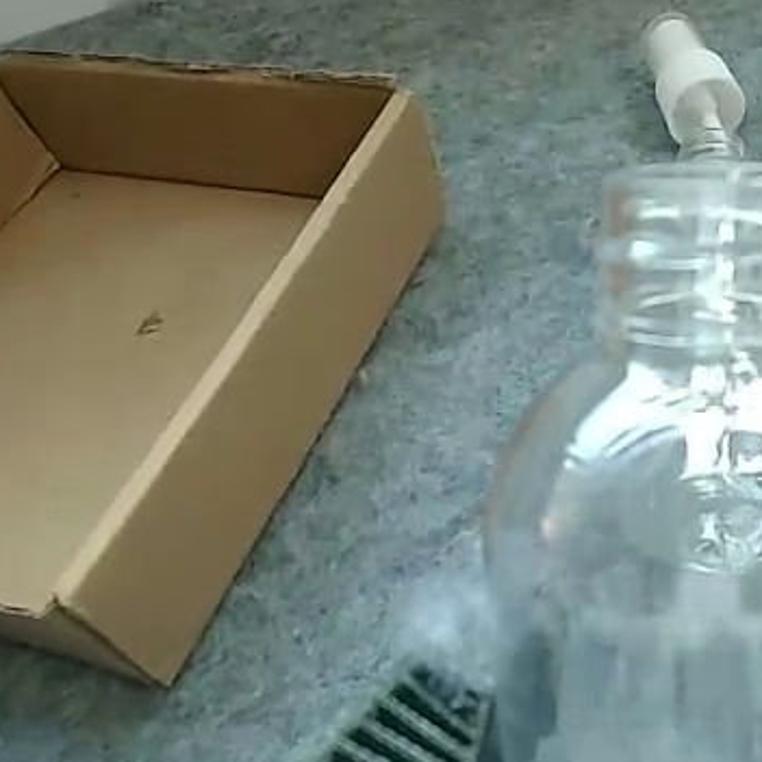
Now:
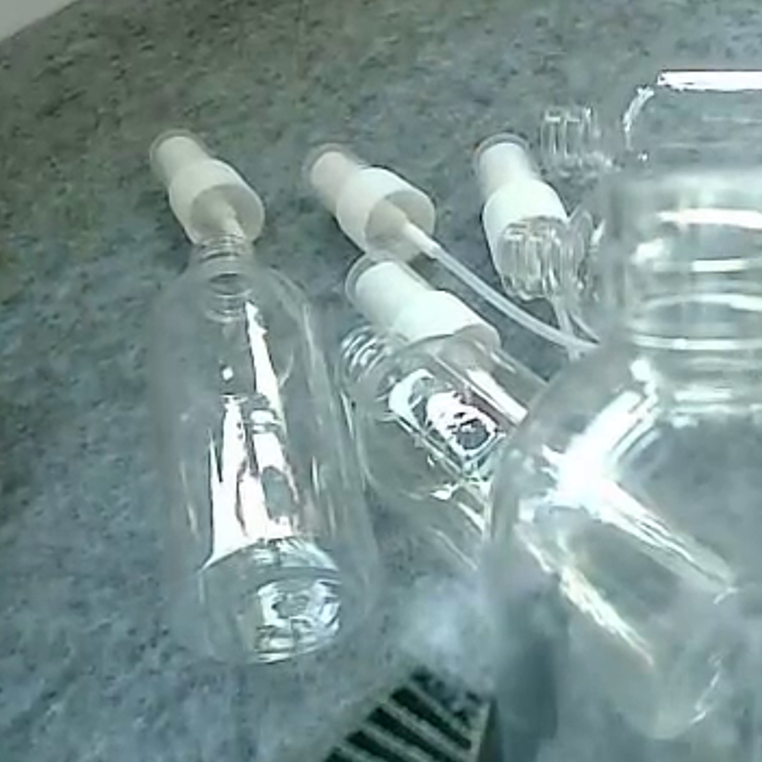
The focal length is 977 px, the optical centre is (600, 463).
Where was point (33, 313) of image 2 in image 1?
[498, 158]
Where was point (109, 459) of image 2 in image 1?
[548, 317]
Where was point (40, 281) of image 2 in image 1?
[508, 128]
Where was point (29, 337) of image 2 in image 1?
[490, 179]
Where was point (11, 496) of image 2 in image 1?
[453, 324]
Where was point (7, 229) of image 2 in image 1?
[485, 71]
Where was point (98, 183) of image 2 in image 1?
[577, 48]
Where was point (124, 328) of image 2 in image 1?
[581, 196]
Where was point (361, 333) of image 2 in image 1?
out of view
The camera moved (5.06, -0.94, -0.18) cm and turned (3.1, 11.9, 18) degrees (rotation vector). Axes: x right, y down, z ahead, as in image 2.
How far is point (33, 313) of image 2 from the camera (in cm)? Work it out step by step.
Match in image 1: (498, 158)
Lens distortion: small
Corrected for the turn = (498, 158) rotated by (-3.1, -11.9, -18) degrees = (205, 280)
Shift in x = 205 − 33 = 172 px
Pixels from centre = 205 − 600 = -395 px
Depth = (focal length × move right − pixels from centre × move ahead) / shift = (977 × 5.06 − (-395) × (-0.18)) / 172 = (4943.62 − 71.1) / 172 = 4872.52 / 172 = 28.3 cm
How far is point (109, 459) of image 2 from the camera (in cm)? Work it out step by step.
Match in image 1: (548, 317)
Lens distortion: small
Corrected for the turn = (548, 317) rotated by (-3.1, -11.9, -18) degrees = (307, 422)
Shift in x = 307 − 109 = 198 px
Pixels from centre = 307 − 600 = -293 px
Depth = (focal length × move right − pixels from centre × move ahead) / shift = (977 × 5.06 − (-293) × (-0.18)) / 198 = (4943.62 − 52.74) / 198 = 4890.88 / 198 = 24.7 cm
